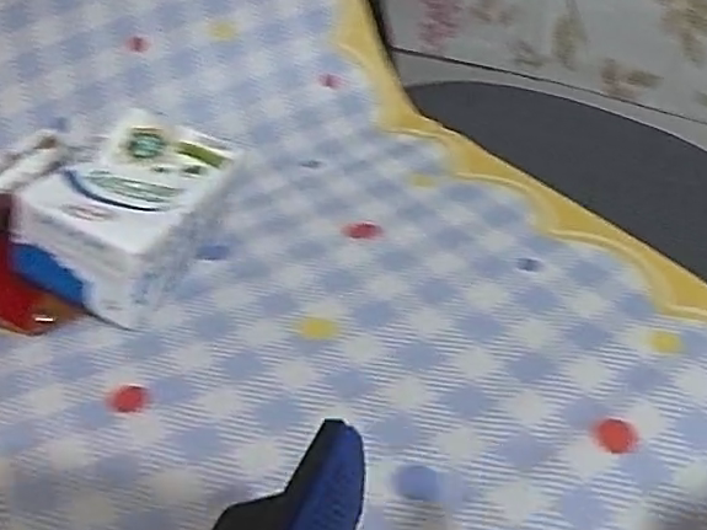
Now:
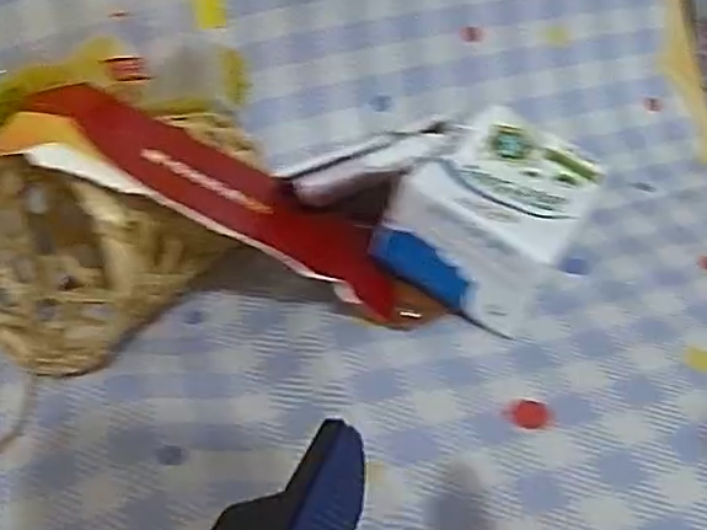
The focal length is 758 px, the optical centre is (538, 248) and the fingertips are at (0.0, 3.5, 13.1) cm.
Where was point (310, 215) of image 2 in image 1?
out of view
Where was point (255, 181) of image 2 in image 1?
out of view
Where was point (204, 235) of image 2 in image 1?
out of view
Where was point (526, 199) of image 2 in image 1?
[141, 195]
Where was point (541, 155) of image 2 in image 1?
[174, 150]
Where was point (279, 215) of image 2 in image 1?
out of view
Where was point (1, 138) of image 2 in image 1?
out of view
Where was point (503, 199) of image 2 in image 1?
[115, 199]
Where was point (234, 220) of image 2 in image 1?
out of view
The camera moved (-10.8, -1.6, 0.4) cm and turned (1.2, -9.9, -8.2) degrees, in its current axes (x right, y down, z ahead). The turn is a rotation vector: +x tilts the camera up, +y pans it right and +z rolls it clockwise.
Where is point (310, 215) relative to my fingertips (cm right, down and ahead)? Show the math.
In image 1: out of view, so can't triangulate
Depth by eye ≈ 27.8 cm
Right of the camera ≈ -8.6 cm
Down from the camera ≈ -1.2 cm
From the fingertips = (right, down, depth) - fingertips = (-8.6, -1.2, 27.8) - (0.0, 3.5, 13.1) = (-8.6, -4.7, 14.7) cm
Would closing now pinch that exact spot? no
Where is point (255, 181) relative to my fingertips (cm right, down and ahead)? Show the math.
In image 1: out of view, so can't triangulate
Depth by eye ≈ 28.1 cm
Right of the camera ≈ -11.1 cm
Down from the camera ≈ -2.6 cm
From the fingertips = (right, down, depth) - fingertips = (-11.1, -2.6, 28.1) - (0.0, 3.5, 13.1) = (-11.1, -6.1, 15.0) cm
Would closing now pinch that exact spot? no
